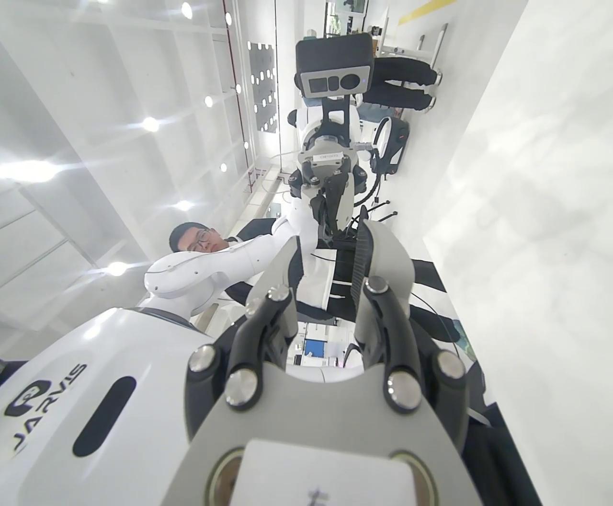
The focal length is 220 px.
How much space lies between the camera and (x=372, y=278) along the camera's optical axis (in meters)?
0.088

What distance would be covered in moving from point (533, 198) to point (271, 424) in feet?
1.164

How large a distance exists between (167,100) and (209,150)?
117.0cm

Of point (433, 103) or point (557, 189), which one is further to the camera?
point (433, 103)

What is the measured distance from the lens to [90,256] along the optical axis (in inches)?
120.00

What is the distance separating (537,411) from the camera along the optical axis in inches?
8.93

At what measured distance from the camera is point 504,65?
0.343 m

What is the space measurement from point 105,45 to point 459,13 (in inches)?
169.39

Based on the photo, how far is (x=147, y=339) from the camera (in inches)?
12.47

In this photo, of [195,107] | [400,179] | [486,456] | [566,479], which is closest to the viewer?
[566,479]

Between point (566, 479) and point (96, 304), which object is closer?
point (566, 479)

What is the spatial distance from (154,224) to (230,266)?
4403 mm

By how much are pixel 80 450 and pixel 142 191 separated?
177.06 inches

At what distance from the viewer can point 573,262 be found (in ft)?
0.700

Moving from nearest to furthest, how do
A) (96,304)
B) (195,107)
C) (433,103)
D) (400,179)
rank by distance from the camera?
(433,103) < (400,179) < (96,304) < (195,107)

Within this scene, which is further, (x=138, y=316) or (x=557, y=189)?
(x=138, y=316)

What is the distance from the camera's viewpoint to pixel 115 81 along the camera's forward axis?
119.23 inches

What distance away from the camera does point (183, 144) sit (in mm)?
4209

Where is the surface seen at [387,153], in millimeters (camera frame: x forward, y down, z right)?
(2808, -1099, 829)

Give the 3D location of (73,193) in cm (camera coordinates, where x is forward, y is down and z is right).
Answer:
(279.3, -56.4, -329.4)

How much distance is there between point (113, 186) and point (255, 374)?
4482mm

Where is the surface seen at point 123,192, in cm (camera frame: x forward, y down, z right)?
(331.4, -69.0, -312.2)

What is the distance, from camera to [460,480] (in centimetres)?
4.5
